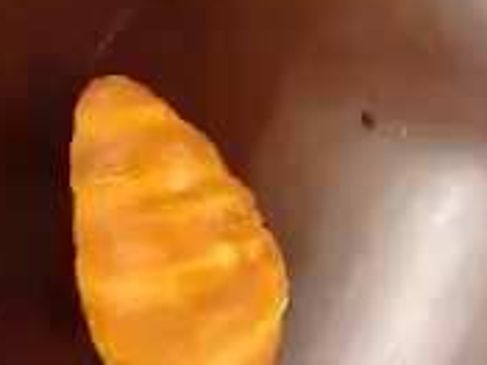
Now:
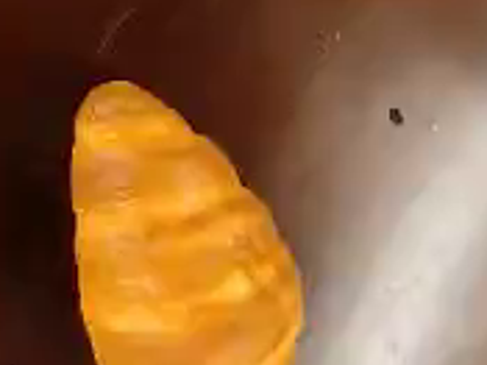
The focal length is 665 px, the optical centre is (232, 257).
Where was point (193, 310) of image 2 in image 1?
[183, 278]
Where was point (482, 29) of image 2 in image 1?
[439, 47]
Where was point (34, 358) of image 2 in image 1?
[30, 344]
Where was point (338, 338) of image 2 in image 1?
[320, 334]
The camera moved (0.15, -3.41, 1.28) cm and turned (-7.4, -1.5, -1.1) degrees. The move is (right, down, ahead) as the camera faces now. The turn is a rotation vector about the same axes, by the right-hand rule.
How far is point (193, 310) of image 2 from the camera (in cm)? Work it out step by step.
Match in image 1: (183, 278)
Lens distortion: small
Without the rotation = (183, 278) rotated by (7.4, 1.5, 1.1) degrees = (201, 191)
Parallax in y = 191 - 310 = -119 px
Pixels from centre = 191 - 257 = -66 px
Depth = (focal length * move down - pixels from centre * move ahead) / parallax = (665 * (-3.41) - (-66) * 1.28) / (-119) = (-2267.65 - (-84.48)) / (-119) = -2183.17 / (-119) = 18.3 cm
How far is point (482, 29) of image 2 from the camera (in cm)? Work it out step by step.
Match in image 1: (439, 47)
Lens distortion: small
Without the rotation = (439, 47) rotated by (7.4, 1.5, 1.1) degrees = (475, -50)
Parallax in y = -50 - 29 = -79 px
Pixels from centre = -50 - 257 = -307 px
Depth = (focal length * move down - pixels from centre * move ahead) / parallax = (665 * (-3.41) - (-307) * 1.28) / (-79) = (-2267.65 - (-392.96)) / (-79) = -1874.69 / (-79) = 23.7 cm
